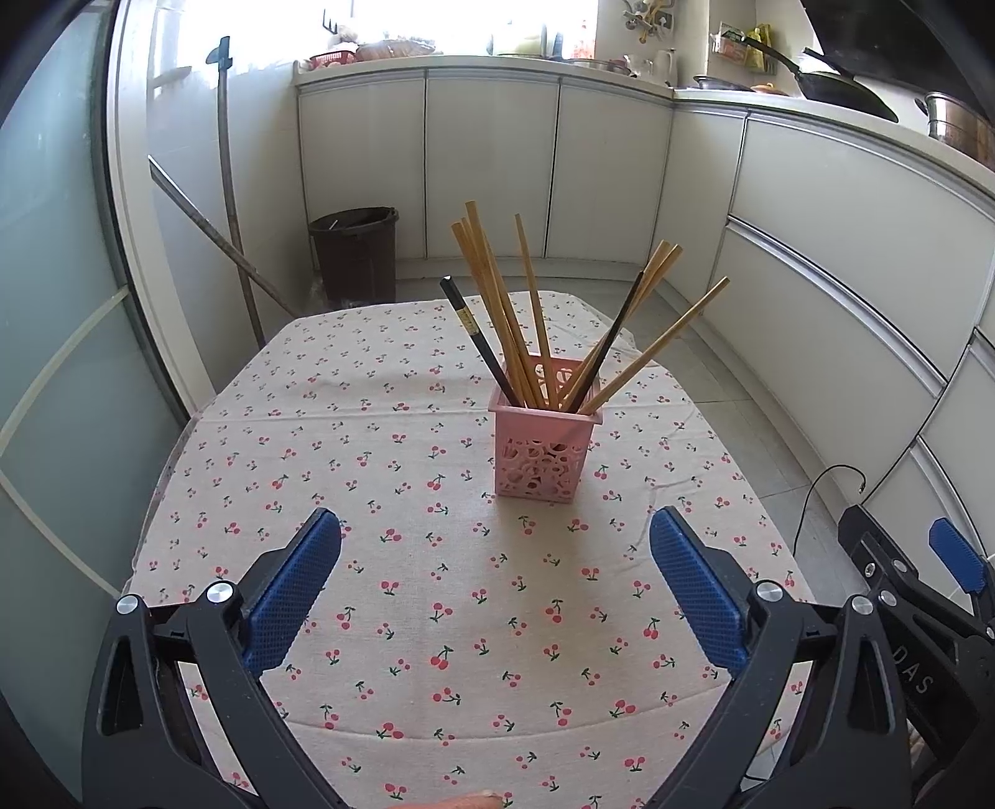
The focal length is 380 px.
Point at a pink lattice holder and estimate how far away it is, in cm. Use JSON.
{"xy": [543, 445], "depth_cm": 27.8}
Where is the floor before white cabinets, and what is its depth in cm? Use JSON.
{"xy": [715, 376], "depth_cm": 94.3}
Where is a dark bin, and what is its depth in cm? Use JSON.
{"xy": [355, 252], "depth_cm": 89.0}
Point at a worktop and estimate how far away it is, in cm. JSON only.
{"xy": [386, 436], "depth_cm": 37.2}
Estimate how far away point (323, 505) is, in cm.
30.4
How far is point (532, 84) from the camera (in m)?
0.847
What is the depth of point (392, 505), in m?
0.311
